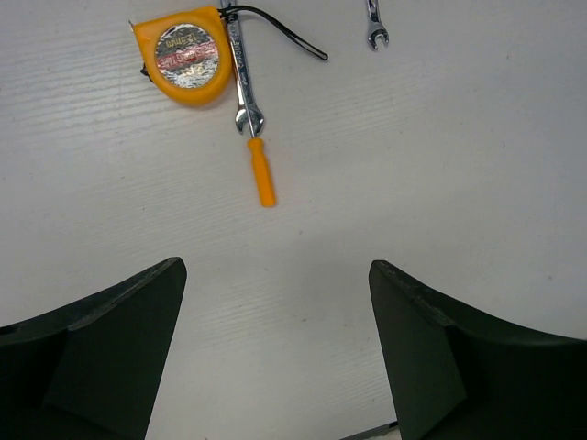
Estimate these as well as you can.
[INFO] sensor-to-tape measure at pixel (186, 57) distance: 22.9 cm.
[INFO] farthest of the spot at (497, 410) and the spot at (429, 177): The spot at (429, 177).
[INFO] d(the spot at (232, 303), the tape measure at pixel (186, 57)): 17.9 cm.
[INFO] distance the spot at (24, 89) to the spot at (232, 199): 15.5 cm.
